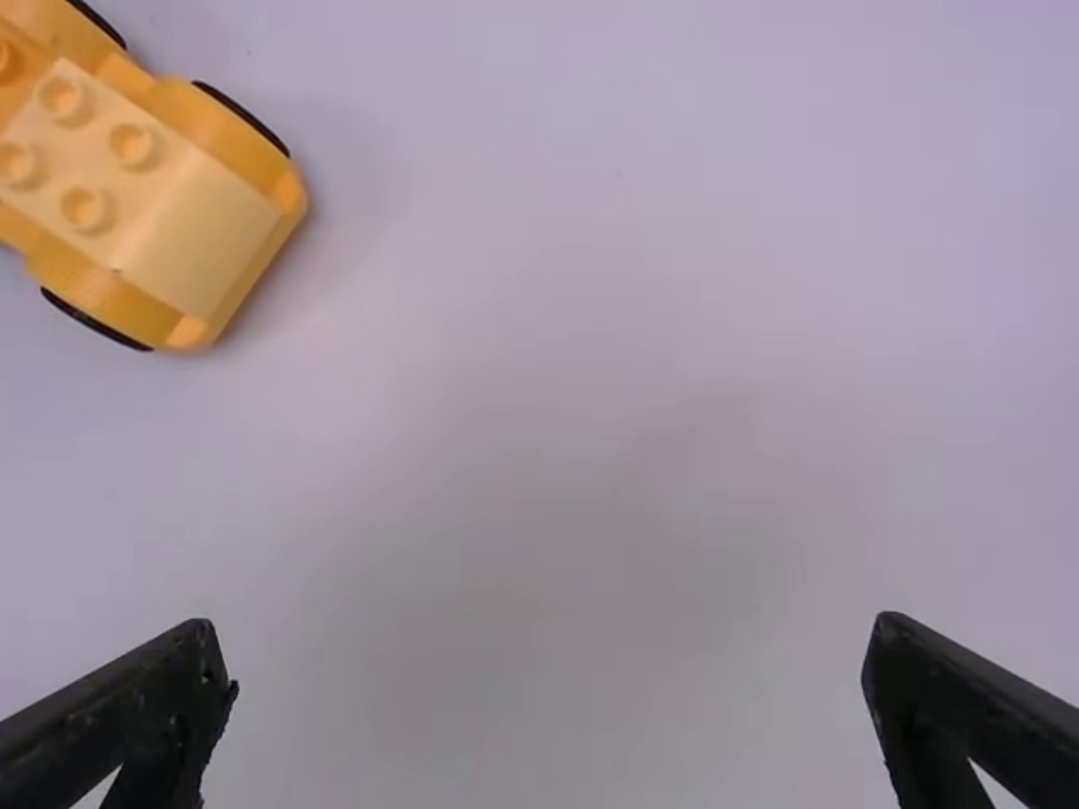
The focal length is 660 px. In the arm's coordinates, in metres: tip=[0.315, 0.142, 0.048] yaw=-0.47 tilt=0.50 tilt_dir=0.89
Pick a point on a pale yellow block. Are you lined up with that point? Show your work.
Pale yellow block: at (107, 177)
Where the gripper would land: (511, 553)
Error right in the picture: about -0.085 m
Error up in the picture: about 0.085 m
Picture right, in the arm's axes = (cos(yaw), sin(yaw)) = (cos(-0.47), sin(-0.47)) = (0.892, -0.453)
Picture up, in the arm's axes = (-sin(yaw), cos(yaw)) = (0.453, 0.892)
Move = error right * picture right + error up * picture up = -0.085 * (0.892, -0.453) + 0.085 * (0.453, 0.892) = (-0.037, 0.114) m
Goal = tip + move = (0.315, 0.142) + (-0.037, 0.114) = (0.278, 0.256) m
Distance to move = sqrt((-0.037)^2 + 0.114^2) = 0.120 m
Lined up (within 0.02 m)? 0.120 >= 0.02, so no
